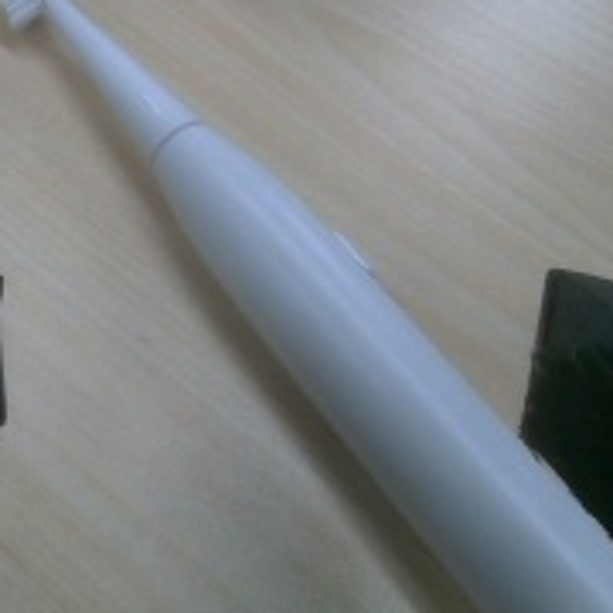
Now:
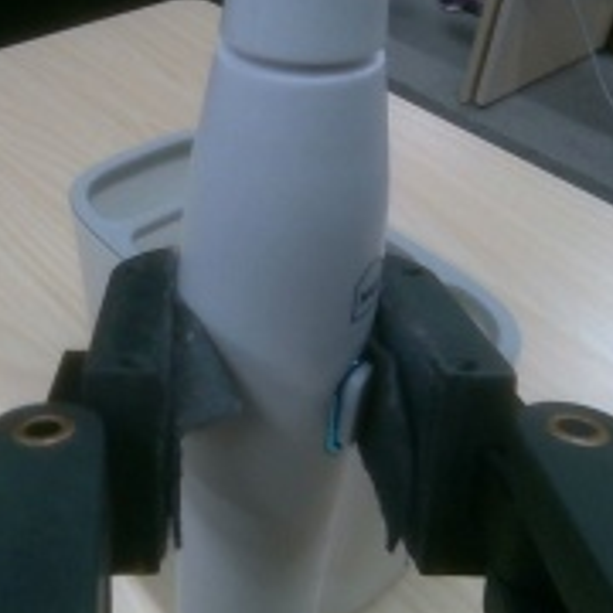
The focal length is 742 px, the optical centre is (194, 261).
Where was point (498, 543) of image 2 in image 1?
on the gripper
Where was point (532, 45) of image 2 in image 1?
out of view
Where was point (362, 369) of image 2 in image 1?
moved
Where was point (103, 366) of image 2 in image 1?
on the gripper
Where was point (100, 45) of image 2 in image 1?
out of view
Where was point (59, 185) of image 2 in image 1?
out of view
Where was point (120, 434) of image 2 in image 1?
on the gripper
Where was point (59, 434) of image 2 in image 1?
on the gripper
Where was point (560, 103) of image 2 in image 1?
out of view
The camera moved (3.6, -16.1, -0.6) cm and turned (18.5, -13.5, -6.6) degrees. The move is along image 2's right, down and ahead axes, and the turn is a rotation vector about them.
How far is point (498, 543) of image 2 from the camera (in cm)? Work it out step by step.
Match in image 1: it moves with the camera, so can't triangulate
Depth ≈ 7.4 cm
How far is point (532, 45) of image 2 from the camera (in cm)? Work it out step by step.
Match in image 1: out of view, so can't triangulate
Depth ≈ 175.8 cm
